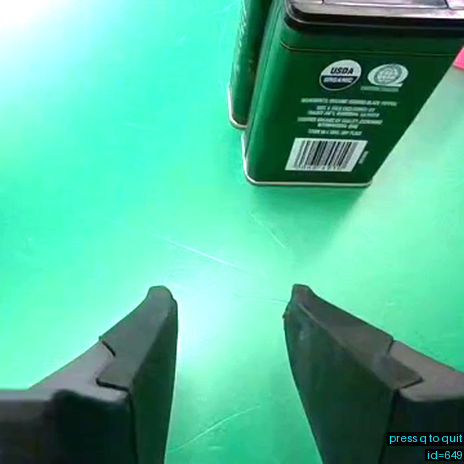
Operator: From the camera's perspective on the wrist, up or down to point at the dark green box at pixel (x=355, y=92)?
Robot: up
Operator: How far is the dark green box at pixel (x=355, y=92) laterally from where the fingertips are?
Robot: right: 46 millimeters
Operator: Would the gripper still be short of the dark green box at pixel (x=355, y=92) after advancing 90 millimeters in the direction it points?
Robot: nope
